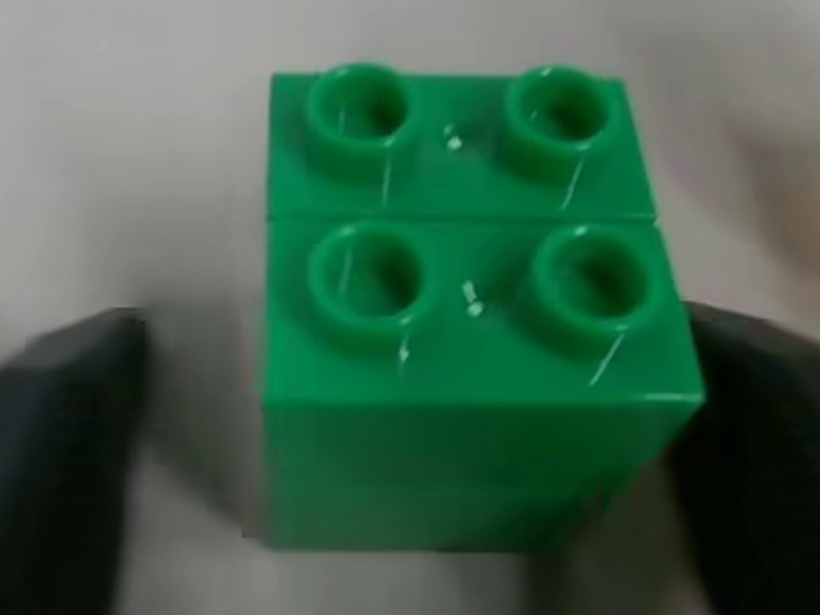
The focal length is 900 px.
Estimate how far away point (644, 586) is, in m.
0.092
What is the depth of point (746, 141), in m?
0.125
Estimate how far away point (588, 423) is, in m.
0.070
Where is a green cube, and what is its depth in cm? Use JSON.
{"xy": [482, 358], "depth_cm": 6.9}
